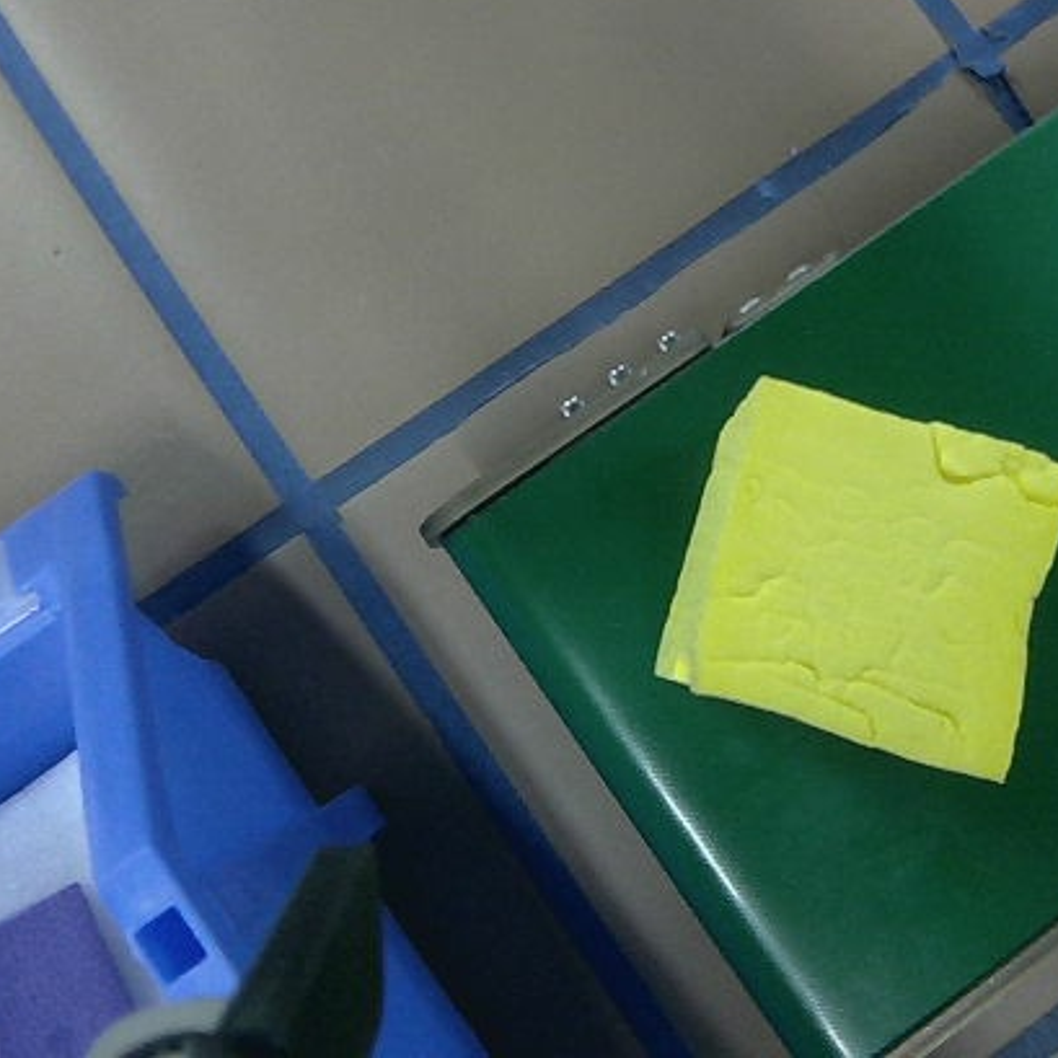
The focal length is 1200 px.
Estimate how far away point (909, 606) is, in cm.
23.2
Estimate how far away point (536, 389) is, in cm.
35.4
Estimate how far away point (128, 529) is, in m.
0.348
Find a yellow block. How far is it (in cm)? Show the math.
Location: (870, 552)
Edges: (697, 525), (1027, 620)
Span in pixels = √((1027 - 697)² + (620 - 525)²) = 343 px
True span ≈ 6.7 cm
Depth = focal length · true span / span in pixels = 1200 · 6.7 / 343 = 23.4 cm
